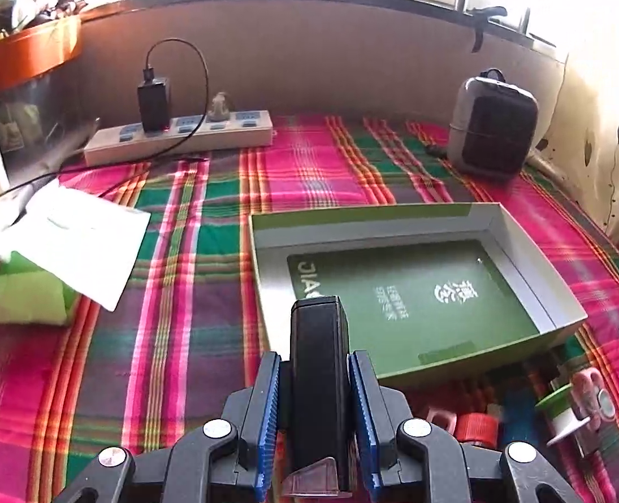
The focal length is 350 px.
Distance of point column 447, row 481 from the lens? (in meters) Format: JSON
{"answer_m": 0.054}
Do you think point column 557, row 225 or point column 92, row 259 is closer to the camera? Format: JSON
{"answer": "point column 92, row 259"}
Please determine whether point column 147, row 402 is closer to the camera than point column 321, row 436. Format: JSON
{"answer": false}
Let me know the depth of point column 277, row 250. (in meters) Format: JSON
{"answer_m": 0.281}
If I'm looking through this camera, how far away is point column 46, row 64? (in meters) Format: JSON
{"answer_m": 0.349}
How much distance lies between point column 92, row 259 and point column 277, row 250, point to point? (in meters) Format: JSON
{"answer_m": 0.150}
